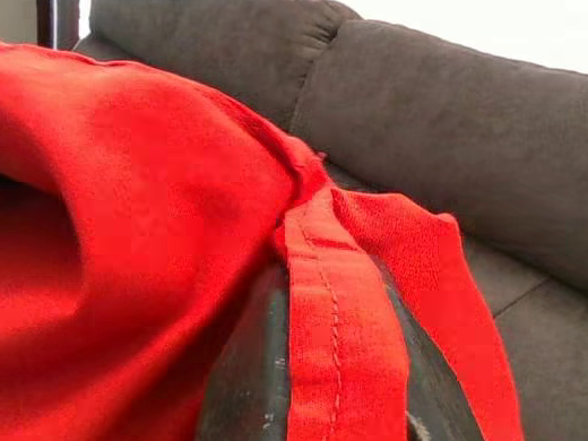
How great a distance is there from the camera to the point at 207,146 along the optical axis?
3.70 inches

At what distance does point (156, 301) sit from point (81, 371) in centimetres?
1.9

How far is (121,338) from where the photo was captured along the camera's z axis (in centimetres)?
7.7

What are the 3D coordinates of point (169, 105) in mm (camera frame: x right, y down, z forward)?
(-25, -23, 92)

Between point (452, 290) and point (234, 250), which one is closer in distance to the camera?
point (234, 250)

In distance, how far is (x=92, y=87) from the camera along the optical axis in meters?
0.09

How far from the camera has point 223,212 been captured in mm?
92

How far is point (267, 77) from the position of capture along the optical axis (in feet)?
2.48

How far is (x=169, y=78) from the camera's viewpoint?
0.10m

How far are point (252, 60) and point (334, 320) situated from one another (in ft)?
2.49

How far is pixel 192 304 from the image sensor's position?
0.08 m

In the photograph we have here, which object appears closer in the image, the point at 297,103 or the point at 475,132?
the point at 475,132

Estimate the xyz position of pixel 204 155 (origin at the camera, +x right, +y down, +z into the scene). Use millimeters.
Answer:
(-18, -13, 93)

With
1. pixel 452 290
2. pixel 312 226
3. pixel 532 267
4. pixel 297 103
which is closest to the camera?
pixel 312 226

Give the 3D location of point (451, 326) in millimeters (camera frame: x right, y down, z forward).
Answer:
(37, 25, 109)

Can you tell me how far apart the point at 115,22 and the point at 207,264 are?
3.422 ft

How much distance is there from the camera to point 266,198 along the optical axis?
97 mm

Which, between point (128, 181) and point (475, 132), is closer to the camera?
point (128, 181)

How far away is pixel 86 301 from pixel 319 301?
38 mm

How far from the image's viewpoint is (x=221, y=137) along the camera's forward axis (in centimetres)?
9.6

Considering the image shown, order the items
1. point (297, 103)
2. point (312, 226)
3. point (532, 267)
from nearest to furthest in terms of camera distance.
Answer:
point (312, 226), point (532, 267), point (297, 103)

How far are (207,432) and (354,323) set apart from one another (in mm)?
25

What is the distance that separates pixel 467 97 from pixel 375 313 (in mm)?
549
